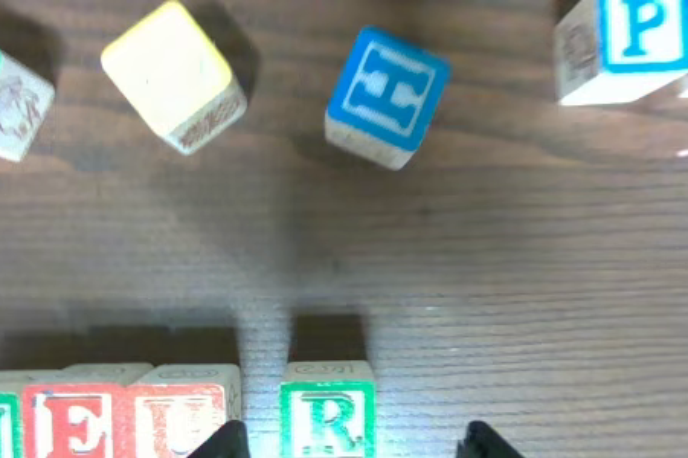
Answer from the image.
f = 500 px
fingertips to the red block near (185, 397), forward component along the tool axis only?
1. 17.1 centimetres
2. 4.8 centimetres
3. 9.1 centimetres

2.

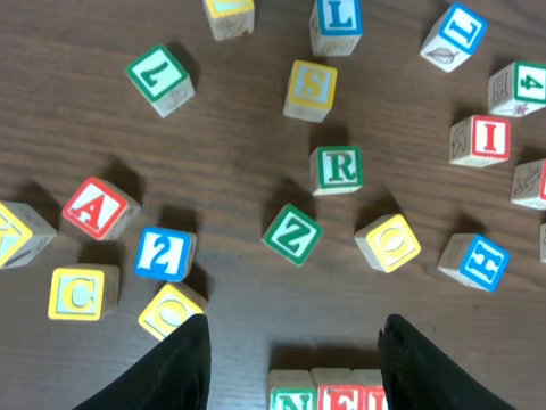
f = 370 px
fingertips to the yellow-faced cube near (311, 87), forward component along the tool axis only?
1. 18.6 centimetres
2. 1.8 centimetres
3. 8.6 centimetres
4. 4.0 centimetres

1.

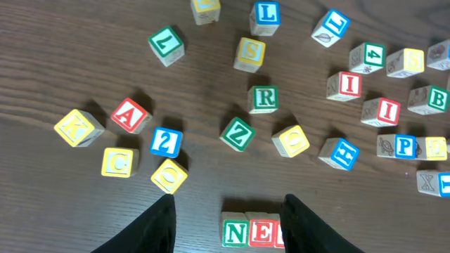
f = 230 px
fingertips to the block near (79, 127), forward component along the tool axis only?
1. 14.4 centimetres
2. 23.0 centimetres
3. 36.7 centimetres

1.

